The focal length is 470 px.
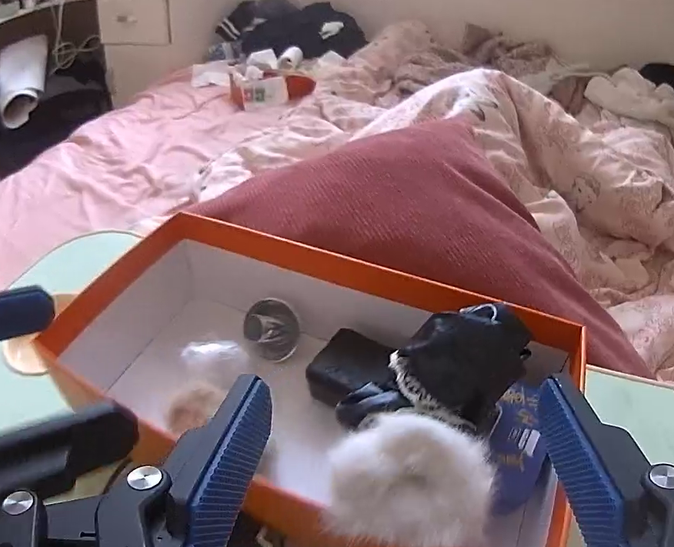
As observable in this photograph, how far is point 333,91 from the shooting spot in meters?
1.051

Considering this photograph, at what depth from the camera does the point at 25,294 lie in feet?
0.515

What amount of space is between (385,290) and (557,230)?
0.345m

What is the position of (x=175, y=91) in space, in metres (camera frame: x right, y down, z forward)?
(-0.455, -0.489, 1.182)

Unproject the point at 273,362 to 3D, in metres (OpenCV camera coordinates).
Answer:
(-0.037, 0.052, 0.271)

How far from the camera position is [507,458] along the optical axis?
0.181m

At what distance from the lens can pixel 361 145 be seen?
1.304ft

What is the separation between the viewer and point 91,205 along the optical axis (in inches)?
31.06

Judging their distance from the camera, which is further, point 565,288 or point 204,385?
point 565,288

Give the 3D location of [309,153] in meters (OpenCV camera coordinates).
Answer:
(-0.050, -0.206, 0.801)

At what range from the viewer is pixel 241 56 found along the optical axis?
52.10 inches

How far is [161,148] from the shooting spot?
0.934 meters

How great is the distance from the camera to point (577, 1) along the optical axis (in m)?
0.969

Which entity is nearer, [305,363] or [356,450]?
[356,450]

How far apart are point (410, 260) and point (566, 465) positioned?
0.735ft

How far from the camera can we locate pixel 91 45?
149.8 centimetres

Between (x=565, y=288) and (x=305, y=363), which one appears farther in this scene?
(x=565, y=288)

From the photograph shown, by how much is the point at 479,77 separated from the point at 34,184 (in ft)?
2.932

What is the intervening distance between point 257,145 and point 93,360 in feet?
2.138

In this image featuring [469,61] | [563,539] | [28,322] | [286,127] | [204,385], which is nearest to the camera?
[563,539]

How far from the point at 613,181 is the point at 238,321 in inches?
19.98

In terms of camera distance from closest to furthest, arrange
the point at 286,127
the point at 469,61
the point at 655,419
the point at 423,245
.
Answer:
the point at 655,419
the point at 423,245
the point at 286,127
the point at 469,61

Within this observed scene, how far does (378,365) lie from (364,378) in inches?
0.42
